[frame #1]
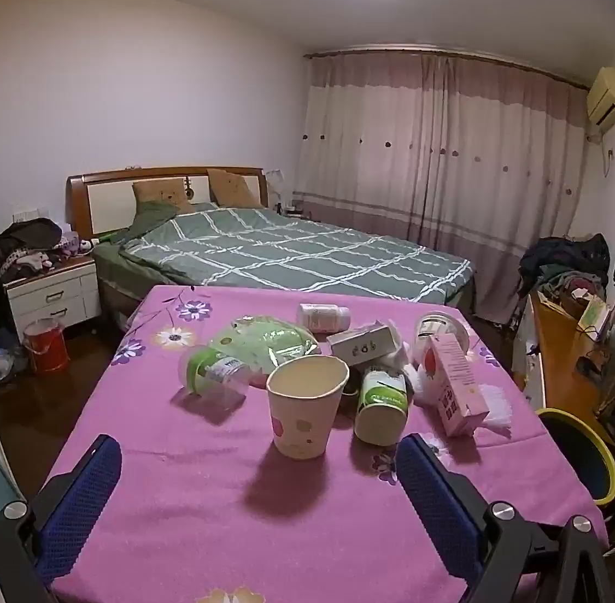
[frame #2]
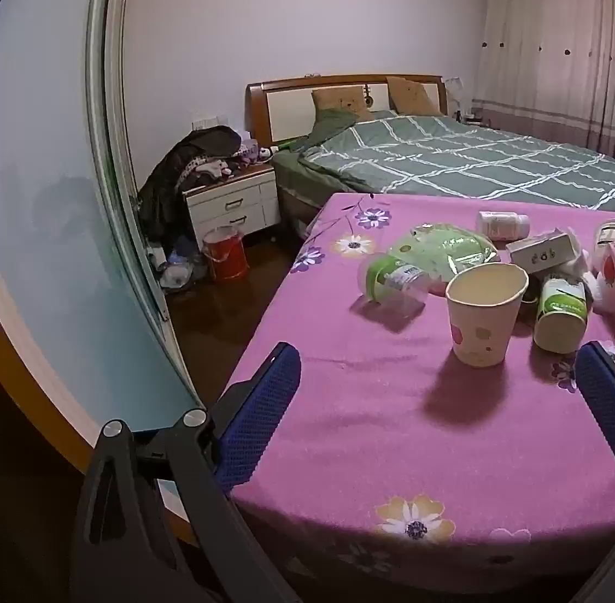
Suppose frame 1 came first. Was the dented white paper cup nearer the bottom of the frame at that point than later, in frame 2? Yes
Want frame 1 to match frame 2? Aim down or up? Down
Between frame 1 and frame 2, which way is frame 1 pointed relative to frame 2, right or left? Right
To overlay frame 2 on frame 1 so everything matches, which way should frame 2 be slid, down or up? Down
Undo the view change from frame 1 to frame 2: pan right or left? Right
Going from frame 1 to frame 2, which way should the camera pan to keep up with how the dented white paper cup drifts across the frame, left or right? Right
